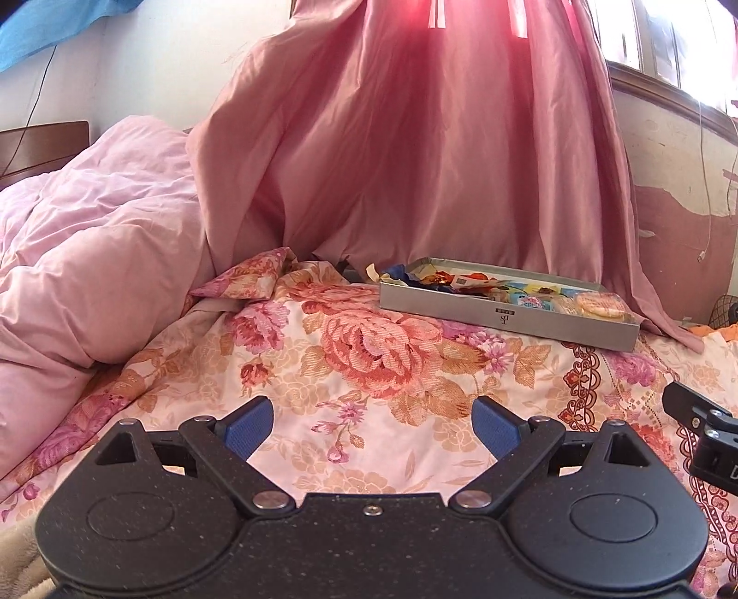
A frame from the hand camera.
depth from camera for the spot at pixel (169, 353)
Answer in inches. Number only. 15.6
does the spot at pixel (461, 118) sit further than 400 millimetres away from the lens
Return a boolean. true
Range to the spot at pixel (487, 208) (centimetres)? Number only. 60.1
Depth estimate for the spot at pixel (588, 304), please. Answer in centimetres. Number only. 36.8
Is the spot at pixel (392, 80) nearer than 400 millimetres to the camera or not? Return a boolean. false
